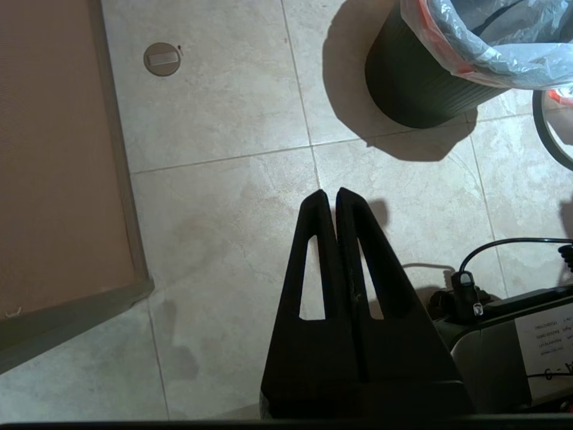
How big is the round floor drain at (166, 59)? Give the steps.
Actual size ≈ 6.0 cm
Opposite edges: (144, 59), (180, 59)
Size in the image = 180 - 144 = 36 px
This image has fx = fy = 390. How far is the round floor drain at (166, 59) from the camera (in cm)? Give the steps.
Depth = focal length · actual size / size in the image = 390 · 6.0 / 36 = 65.0 cm
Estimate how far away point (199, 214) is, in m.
0.647
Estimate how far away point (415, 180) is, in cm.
70.8
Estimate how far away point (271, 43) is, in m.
0.692
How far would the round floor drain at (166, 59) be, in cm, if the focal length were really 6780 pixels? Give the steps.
Depth = focal length · actual size / size in the image = 6780 · 6.0 / 36 = 1130.0 cm
